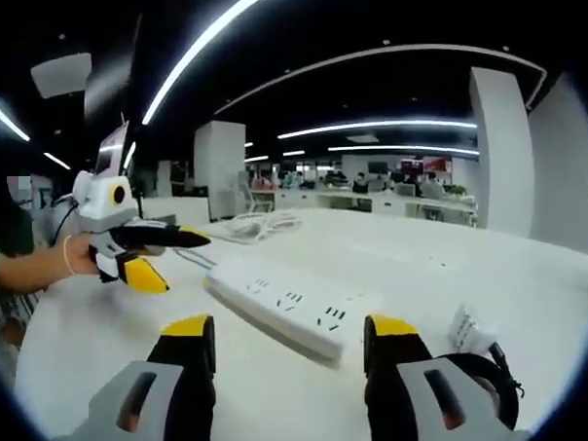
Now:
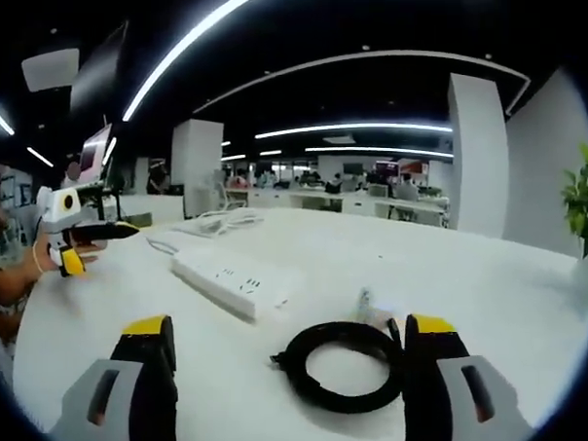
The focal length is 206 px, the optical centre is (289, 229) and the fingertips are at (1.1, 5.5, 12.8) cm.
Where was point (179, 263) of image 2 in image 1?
[221, 281]
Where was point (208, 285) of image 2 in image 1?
[266, 315]
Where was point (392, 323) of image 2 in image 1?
[496, 348]
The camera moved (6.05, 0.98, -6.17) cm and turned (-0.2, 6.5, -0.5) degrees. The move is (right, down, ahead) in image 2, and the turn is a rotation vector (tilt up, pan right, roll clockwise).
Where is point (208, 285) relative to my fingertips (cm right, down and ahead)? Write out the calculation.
Match in image 1: (266, 315)
Lens distortion: too large to triangulate
Depth by eye ≈ 24.2 cm
Right of the camera ≈ -10.3 cm
Down from the camera ≈ 7.2 cm
Offset = (right, down, depth) − fingertips = (-10.3, 7.2, 24.2) − (1.1, 5.5, 12.8) = (-11.4, 1.7, 11.4) cm
Between the fingers? no
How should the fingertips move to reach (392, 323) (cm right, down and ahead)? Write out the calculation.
Match in image 1: (496, 348)
Lens distortion: too large to triangulate
Depth by eye ≈ 15.7 cm
Right of the camera ≈ 9.4 cm
Down from the camera ≈ 8.6 cm
Offset = (right, down, depth) − fingertips = (9.4, 8.6, 15.7) − (1.1, 5.5, 12.8) = (8.3, 3.1, 2.9) cm
Between the fingers? no
